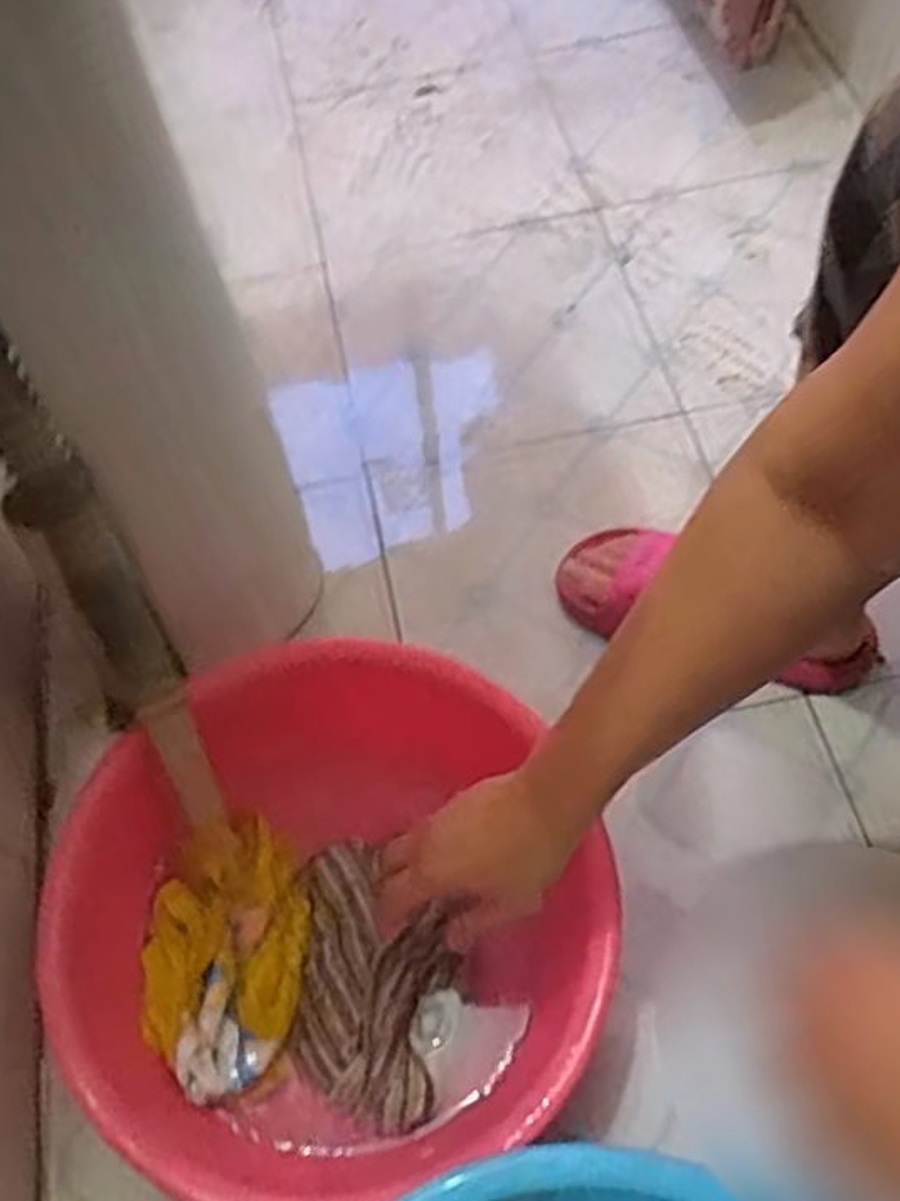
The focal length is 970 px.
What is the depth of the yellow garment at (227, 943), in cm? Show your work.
Endpoints: (249, 815), (203, 1107)
Real size: about 20.1 cm
Size in the image = sqrt((249 - 203)^2 + (1107 - 815)^2) = 296 px
Distance from the camera = focal length * real size / size in the image = 970 * 20.1 / 296 = 65.9 cm
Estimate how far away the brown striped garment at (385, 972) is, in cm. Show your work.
Endpoints: (372, 846), (351, 1120)
Real size: about 18.0 cm
Size in the image = sqrt((372 - 351)^2 + (1120 - 846)^2) = 275 px
Distance from the camera = focal length * real size / size in the image = 970 * 18.0 / 275 = 63.5 cm
